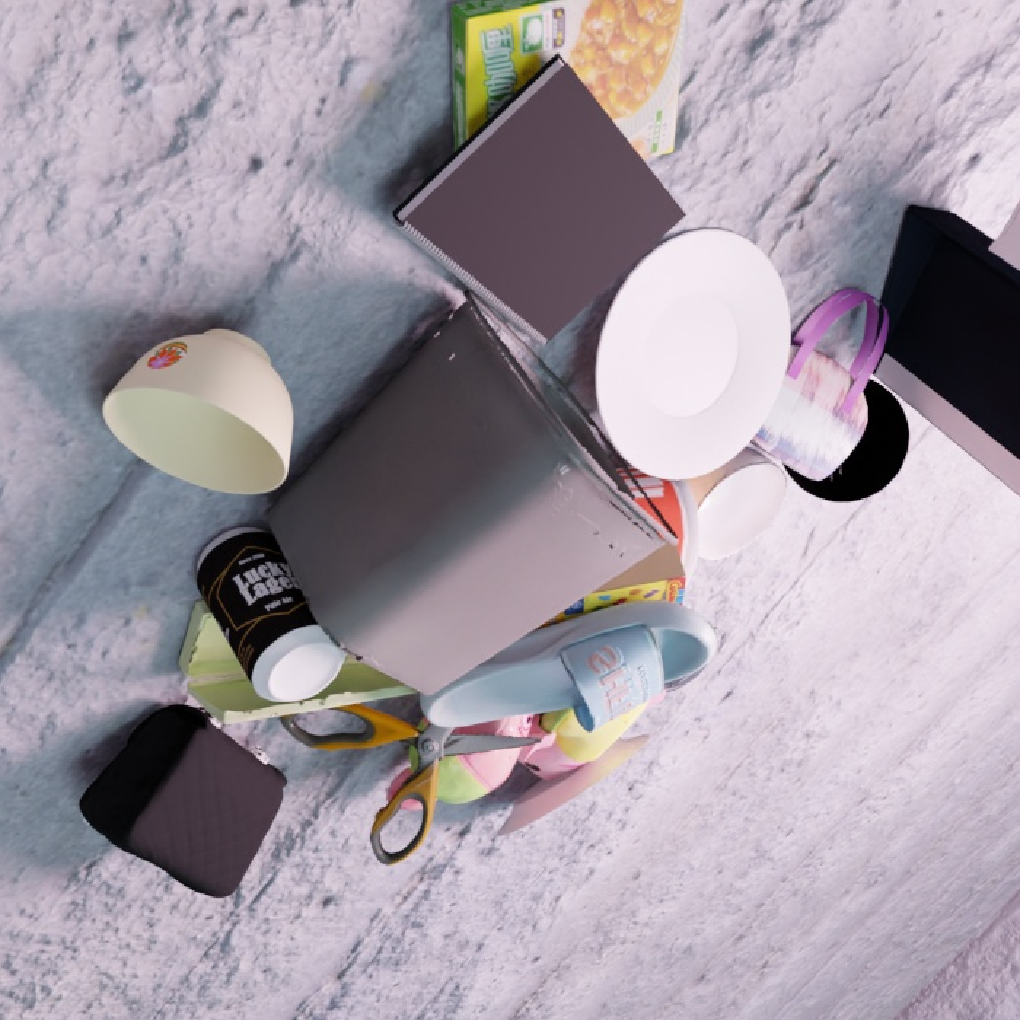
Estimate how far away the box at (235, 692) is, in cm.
107.2
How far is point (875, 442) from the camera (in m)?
1.27
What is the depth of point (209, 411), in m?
0.82
